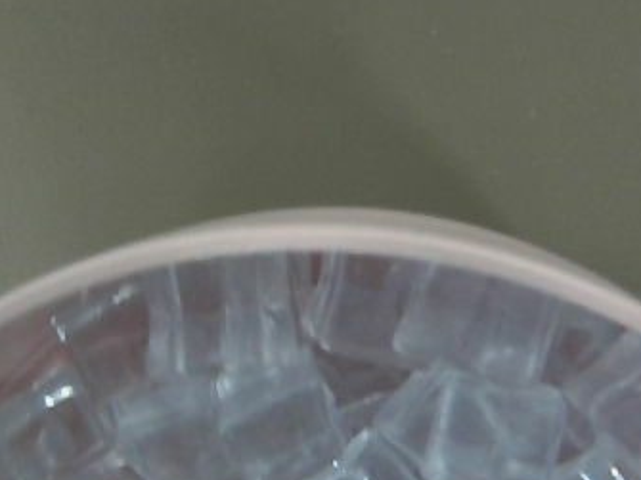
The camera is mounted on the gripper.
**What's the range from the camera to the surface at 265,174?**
about 22.4 cm

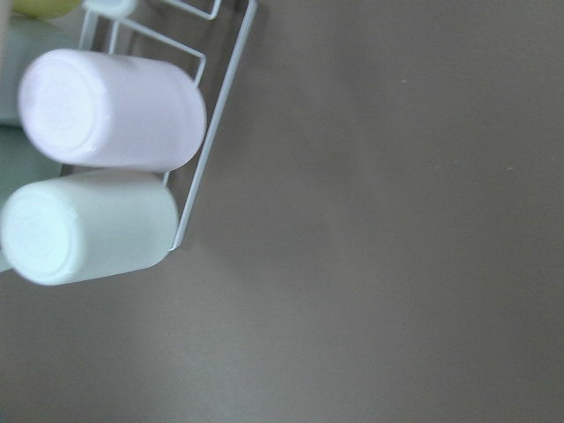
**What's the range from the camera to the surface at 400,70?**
about 32.7 cm

